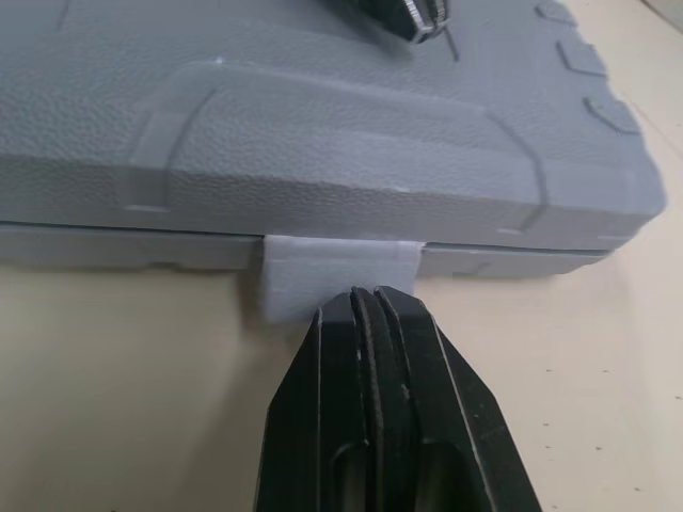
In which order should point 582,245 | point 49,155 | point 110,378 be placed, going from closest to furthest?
1. point 49,155
2. point 110,378
3. point 582,245

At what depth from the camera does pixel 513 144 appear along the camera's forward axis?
0.102 meters

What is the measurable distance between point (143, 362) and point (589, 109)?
0.443 feet

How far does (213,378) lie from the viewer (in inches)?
3.70

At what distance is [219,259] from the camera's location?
9.8 centimetres

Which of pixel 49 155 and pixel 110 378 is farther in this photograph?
pixel 110 378

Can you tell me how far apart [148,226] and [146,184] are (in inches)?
0.50

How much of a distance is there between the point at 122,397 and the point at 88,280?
0.028 m

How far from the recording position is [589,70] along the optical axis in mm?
132

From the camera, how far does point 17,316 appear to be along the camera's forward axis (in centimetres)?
8.8

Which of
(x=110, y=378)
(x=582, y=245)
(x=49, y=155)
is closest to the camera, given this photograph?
(x=49, y=155)

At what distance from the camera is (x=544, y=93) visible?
11.9 centimetres

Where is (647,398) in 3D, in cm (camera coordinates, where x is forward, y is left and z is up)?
(13.8, -9.9, -4.7)

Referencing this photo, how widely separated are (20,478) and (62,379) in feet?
0.059

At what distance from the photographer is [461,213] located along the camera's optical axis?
0.095 meters

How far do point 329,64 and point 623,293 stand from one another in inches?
5.41

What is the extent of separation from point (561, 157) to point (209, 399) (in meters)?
0.102

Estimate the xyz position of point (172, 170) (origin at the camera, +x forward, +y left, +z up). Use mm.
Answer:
(71, 29, 15)

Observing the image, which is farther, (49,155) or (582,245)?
(582,245)

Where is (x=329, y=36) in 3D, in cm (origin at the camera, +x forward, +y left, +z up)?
(9.9, 0.4, 5.2)

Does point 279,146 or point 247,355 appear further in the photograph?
point 247,355

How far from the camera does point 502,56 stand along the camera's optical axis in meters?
0.122

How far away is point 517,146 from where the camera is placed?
102 mm
